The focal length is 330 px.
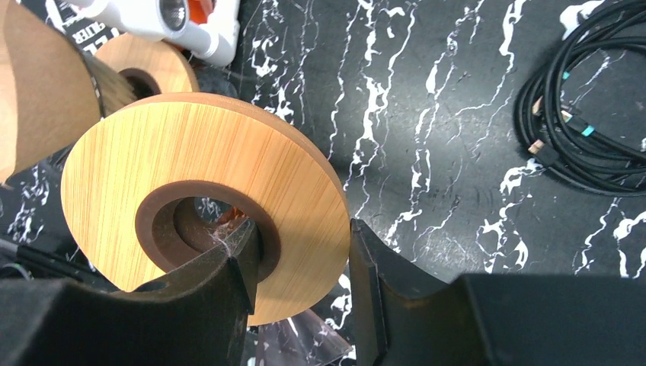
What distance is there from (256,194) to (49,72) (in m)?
0.17

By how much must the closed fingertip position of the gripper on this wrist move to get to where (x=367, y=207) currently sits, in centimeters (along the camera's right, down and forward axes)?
(5.6, 0.5, 21.1)

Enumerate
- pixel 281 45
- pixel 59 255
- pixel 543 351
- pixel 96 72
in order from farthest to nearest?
1. pixel 59 255
2. pixel 281 45
3. pixel 96 72
4. pixel 543 351

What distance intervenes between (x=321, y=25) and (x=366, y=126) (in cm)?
11.7

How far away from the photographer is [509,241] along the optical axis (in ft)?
1.08

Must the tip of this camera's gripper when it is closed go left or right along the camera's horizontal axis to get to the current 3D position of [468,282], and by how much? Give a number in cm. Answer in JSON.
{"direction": "right", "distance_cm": 2.4}

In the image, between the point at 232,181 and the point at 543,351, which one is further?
the point at 232,181

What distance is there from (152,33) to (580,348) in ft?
0.90

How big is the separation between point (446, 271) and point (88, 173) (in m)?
0.33

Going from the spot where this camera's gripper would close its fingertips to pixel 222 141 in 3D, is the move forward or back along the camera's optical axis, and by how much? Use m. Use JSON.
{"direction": "back", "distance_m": 0.035}

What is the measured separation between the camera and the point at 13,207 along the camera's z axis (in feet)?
1.60

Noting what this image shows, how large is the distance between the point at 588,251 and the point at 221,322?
366mm

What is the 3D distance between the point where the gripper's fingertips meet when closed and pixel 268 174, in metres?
0.04

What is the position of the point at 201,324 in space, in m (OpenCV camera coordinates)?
(-0.024, 0.028, 0.066)

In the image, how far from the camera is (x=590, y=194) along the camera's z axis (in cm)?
30.8

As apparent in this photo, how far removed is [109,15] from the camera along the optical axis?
0.22m

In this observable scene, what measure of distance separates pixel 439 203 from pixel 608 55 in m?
0.20

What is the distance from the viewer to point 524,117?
30.6cm

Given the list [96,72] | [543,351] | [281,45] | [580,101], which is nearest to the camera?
[543,351]

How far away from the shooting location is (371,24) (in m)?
0.34

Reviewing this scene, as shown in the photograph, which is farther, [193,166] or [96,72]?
[96,72]

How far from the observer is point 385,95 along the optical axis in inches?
13.46

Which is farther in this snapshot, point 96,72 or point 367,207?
point 367,207

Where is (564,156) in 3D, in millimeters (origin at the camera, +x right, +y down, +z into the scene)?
(214, -26, 290)

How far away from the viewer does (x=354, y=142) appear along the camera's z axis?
35.5 cm

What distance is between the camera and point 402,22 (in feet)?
1.08

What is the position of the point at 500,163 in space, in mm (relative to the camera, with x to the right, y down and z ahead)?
(174, -22, 323)
